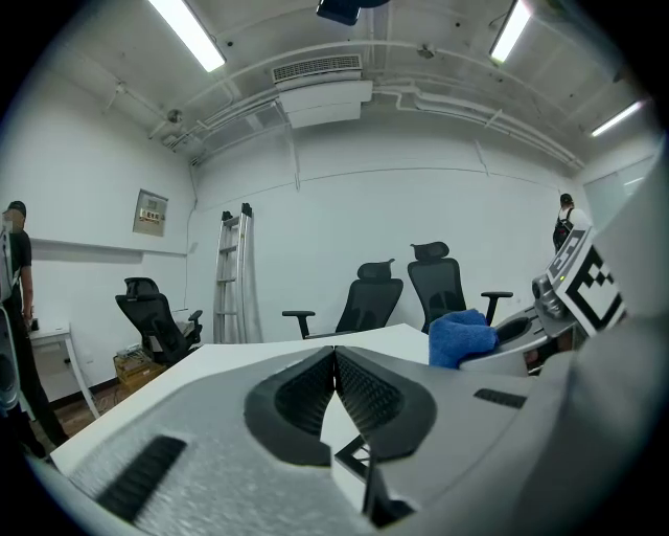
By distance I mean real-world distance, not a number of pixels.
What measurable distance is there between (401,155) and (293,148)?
1426 mm

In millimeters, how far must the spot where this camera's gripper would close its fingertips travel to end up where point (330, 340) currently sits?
478

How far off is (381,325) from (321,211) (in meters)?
1.38

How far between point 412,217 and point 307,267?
1323mm

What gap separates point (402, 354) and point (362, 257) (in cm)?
136.4

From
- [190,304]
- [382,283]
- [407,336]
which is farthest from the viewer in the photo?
[190,304]

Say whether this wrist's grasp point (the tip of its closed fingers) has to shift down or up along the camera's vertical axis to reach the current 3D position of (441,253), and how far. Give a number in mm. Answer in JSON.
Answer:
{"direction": "up", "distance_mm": 157}

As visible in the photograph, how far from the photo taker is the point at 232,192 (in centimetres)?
192.6

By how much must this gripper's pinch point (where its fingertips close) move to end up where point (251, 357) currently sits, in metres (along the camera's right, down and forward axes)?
(-0.277, 0.245, 0.327)

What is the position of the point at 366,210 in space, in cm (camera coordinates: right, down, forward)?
(36.8, -62.6, 170.6)

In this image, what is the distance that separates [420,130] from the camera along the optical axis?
166.7 cm

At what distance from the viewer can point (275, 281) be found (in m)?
1.79

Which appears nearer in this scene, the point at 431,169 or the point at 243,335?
the point at 243,335

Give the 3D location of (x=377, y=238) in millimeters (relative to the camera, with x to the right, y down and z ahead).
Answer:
(484, -308, 1679)

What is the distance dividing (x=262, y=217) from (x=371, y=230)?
4.411 ft

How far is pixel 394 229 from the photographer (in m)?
1.66

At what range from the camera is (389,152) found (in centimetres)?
170.6

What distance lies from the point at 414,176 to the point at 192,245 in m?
3.29

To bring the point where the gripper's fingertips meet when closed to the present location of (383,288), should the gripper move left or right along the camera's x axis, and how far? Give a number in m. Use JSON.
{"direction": "right", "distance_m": 0.328}

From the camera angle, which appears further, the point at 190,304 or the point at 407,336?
the point at 190,304

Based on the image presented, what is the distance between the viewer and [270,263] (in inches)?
71.14

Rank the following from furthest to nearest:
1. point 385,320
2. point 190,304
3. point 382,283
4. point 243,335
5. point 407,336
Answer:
point 190,304 > point 243,335 > point 382,283 > point 385,320 > point 407,336

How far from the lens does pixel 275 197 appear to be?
6.039 ft

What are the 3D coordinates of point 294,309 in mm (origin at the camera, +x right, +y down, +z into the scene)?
(-457, 500, 1750)

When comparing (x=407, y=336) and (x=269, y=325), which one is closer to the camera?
(x=407, y=336)

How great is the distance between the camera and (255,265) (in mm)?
1828

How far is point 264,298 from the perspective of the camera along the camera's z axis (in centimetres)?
179.5
